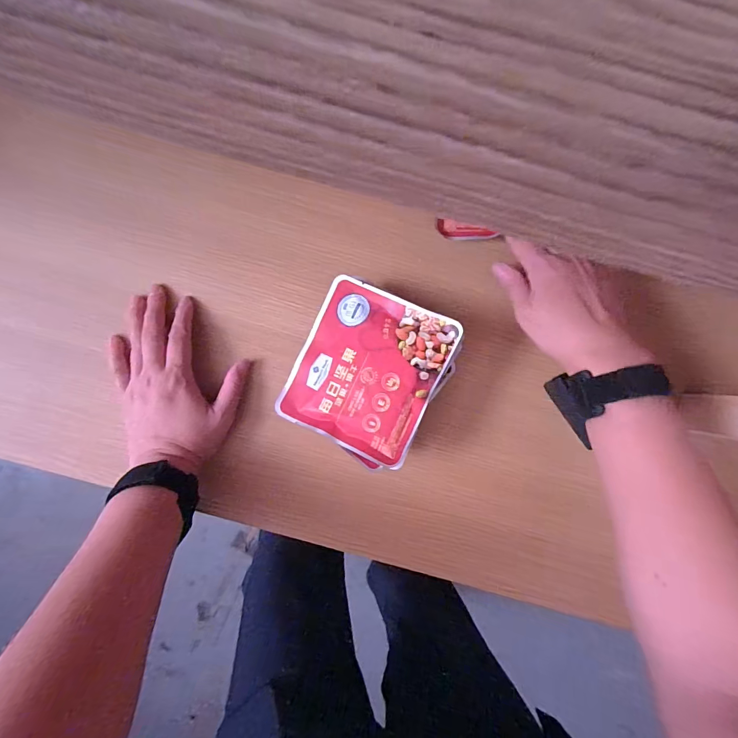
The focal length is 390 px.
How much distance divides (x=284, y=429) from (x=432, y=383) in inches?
6.29

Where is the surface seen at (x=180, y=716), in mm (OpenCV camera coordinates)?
(-503, 927, 1038)

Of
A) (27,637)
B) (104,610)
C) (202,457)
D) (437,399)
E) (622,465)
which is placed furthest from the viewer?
(437,399)

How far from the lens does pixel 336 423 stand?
0.320m

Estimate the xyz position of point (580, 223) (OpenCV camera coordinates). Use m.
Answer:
(0.214, -0.148, 0.393)

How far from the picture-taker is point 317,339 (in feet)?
1.103

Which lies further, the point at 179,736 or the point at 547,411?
the point at 179,736

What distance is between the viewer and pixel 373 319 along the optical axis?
32.6 cm

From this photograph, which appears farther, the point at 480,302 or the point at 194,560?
the point at 194,560

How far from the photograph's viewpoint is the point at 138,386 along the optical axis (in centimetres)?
34.4

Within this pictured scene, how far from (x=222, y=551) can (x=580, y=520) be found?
106.1cm

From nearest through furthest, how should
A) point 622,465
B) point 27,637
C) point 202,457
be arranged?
point 27,637
point 622,465
point 202,457

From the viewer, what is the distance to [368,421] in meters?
0.312

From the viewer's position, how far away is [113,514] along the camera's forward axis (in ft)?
0.923

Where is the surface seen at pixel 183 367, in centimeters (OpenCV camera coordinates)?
(-16.6, -0.1, 34.7)

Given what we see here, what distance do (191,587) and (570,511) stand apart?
1090 mm

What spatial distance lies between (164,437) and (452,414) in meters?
0.264

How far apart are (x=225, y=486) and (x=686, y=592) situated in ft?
1.141

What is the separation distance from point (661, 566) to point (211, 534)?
1112 mm

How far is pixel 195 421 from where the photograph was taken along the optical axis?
33.9 cm

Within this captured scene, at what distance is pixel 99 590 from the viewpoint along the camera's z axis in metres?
0.243

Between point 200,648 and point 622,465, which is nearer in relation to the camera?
point 622,465

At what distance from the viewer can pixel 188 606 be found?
1.074 meters
